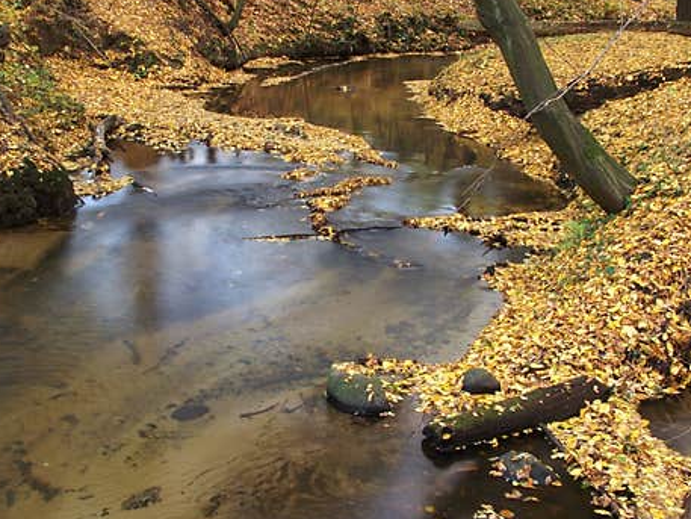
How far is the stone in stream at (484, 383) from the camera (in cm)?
725.0
